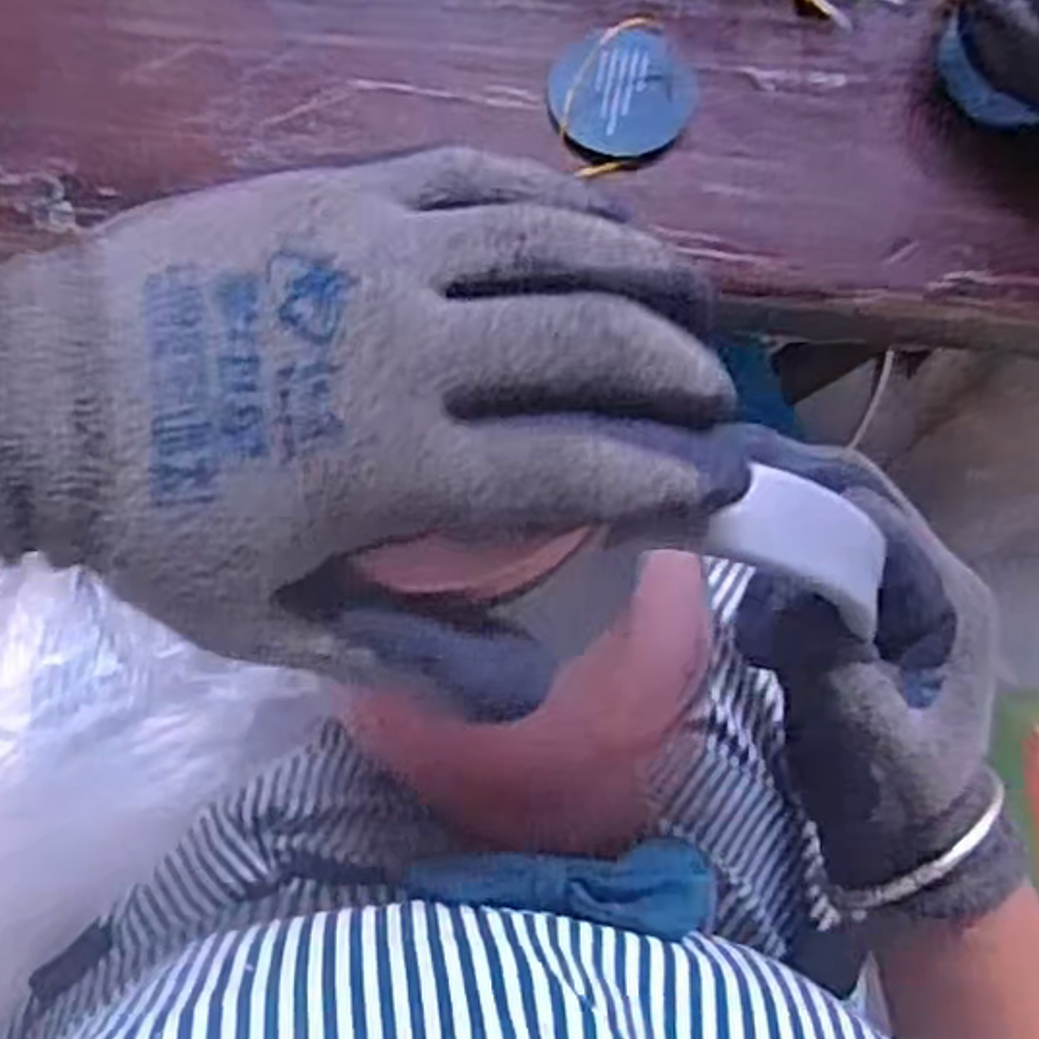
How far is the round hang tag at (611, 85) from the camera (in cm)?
43.2
